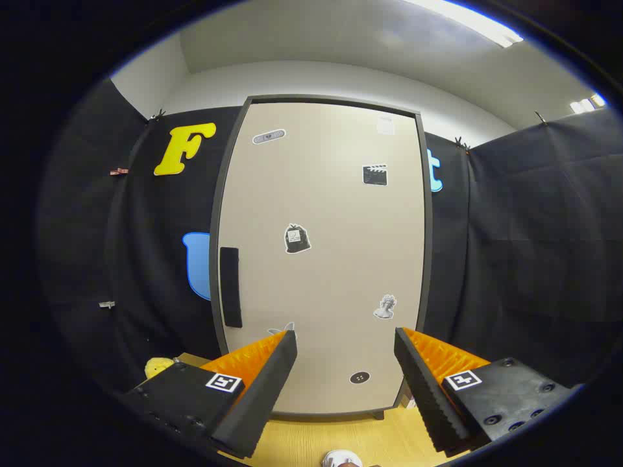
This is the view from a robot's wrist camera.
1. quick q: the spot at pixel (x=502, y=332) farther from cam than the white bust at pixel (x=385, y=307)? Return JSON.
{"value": true}
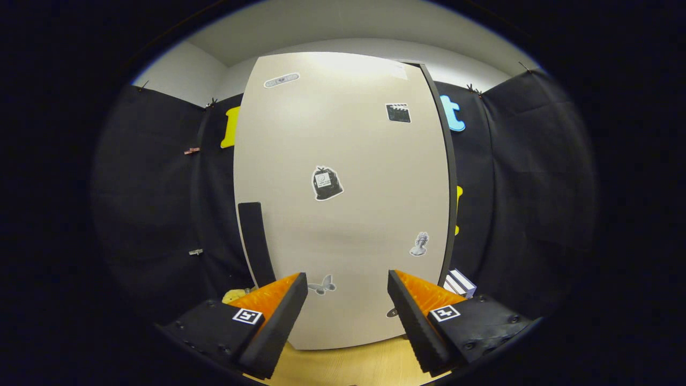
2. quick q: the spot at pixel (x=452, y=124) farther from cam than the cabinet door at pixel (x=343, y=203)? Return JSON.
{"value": true}
